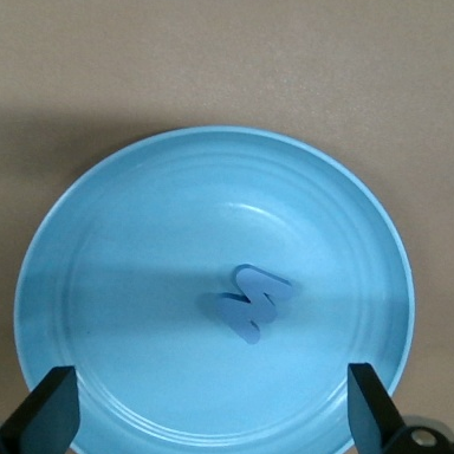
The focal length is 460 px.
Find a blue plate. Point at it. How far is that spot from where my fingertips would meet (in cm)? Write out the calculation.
Where the fingertips would meet: pixel (213, 370), depth ~ 16.4 cm
Blue plate: pixel (195, 213), depth ~ 23.4 cm
Ahead = object depth - fingertip depth = 23.4 - 16.4 = 7.0 cm
Right of the fingertips ~ -1.4 cm
Down from the fingertips ~ -5.5 cm
Total distance = sqrt(ahead**2 + right**2 + down**2) = sqrt(7.0**2 + (-1.4)**2 + (-5.5)**2) = 9.0 cm
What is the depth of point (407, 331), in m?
0.234
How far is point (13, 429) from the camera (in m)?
0.113
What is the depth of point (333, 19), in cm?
22.9
